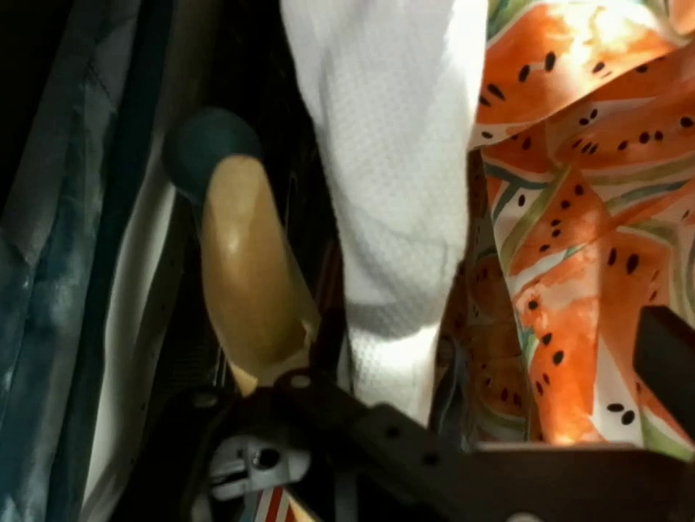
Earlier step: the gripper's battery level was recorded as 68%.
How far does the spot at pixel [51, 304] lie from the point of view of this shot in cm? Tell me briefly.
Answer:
18.0 cm, roughly.
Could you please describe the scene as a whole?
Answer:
Several fabrics hang side by side, with blue-green and white material on the left, a white textured cloth in the middle and an orange watermelon print on the right. A smooth, pale tan object with a rounded dark teal end stands between the fabrics on the left and the white cloth. Dark mechanical parts of the gripper cross the bottom of the view, and the lighting is uneven with deep shadows.
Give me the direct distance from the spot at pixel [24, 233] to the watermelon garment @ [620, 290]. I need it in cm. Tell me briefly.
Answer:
Straight line: 22.7 cm.
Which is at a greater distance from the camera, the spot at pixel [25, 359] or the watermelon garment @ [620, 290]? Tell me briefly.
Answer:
The watermelon garment @ [620, 290].
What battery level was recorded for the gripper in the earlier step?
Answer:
The recorded battery level was 68%.
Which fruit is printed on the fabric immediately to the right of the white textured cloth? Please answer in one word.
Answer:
Watermelon
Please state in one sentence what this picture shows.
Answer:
The picture shows a close view of several hanging fabrics, including a white textured cloth and a watermelon-print fabric, with dark gripper parts in the foreground.
